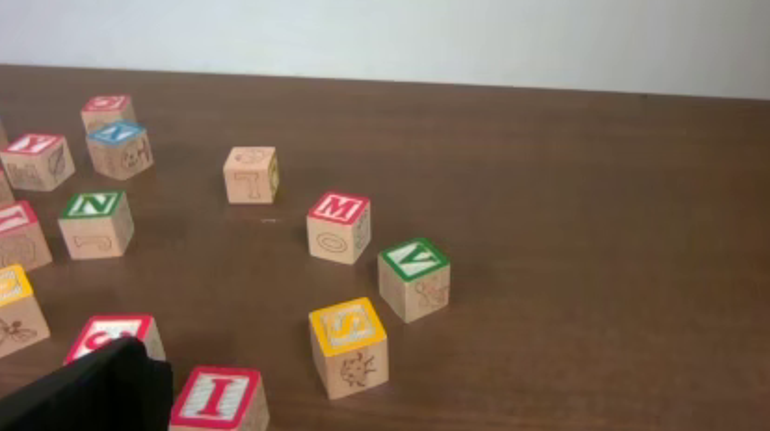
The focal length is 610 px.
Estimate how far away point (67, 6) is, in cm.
59.3
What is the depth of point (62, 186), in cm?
43.5
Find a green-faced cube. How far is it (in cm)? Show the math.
Pixel: (413, 266)
Opposite edges: (400, 245), (431, 312)
Apparent size = √((431 - 400)² + (312 - 245)²) = 74 px
Physical size ≈ 4.1 cm
Depth = focal length × physical size / apparent size = 610 × 4.1 / 74 = 33.8 cm
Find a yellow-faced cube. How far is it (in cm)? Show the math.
Pixel: (348, 335)
Opposite edges: (337, 306), (362, 390)
Apparent size = √((362 - 337)² + (390 - 306)²) = 88 px
Physical size ≈ 4.1 cm
Depth = focal length × physical size / apparent size = 610 × 4.1 / 88 = 28.4 cm
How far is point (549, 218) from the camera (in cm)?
42.4
